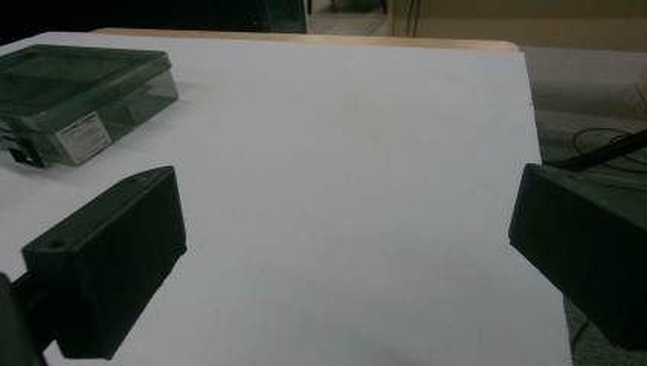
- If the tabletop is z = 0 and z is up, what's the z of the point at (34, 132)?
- Around 3.5 cm.
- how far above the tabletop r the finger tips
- Around 6.3 cm.
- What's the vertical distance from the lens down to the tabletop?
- Around 14.0 cm.
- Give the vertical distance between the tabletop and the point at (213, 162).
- Around 0.0 cm.
